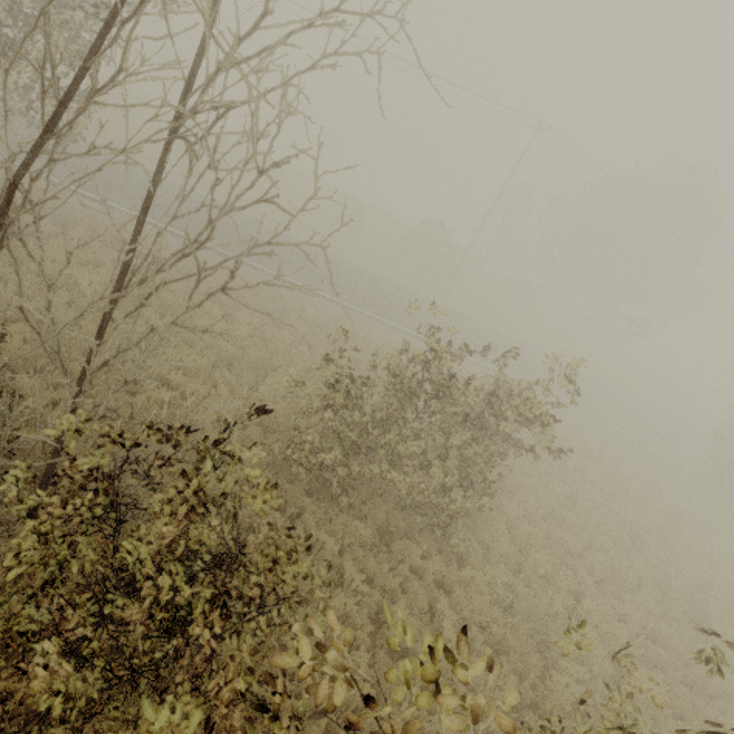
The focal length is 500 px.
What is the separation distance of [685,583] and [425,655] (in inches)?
663

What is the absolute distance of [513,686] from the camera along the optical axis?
8721mm

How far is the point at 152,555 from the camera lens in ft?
11.9

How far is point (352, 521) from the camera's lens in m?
10.6

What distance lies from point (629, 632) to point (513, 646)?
3.47 m

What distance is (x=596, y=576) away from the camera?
13534mm

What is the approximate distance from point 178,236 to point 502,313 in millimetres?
22892

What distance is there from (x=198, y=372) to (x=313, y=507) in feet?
14.3

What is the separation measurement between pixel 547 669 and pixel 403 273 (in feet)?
78.4

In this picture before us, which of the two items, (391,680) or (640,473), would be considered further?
(640,473)

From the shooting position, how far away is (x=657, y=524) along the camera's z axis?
18.2m

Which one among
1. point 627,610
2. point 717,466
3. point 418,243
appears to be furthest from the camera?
point 418,243

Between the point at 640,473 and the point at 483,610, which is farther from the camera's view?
the point at 640,473

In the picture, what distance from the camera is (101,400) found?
5.32 meters

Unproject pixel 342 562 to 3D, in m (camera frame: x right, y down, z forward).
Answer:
(-0.48, 3.60, 9.52)

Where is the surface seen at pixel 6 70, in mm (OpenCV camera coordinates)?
(-2374, -1956, 3005)

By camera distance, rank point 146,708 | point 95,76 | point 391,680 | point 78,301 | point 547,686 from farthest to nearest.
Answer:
point 78,301 → point 547,686 → point 95,76 → point 146,708 → point 391,680

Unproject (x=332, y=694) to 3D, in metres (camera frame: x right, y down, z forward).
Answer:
(-0.13, 1.15, 1.85)

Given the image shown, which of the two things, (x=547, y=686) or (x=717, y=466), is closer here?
(x=547, y=686)

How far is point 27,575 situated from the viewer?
3.53m
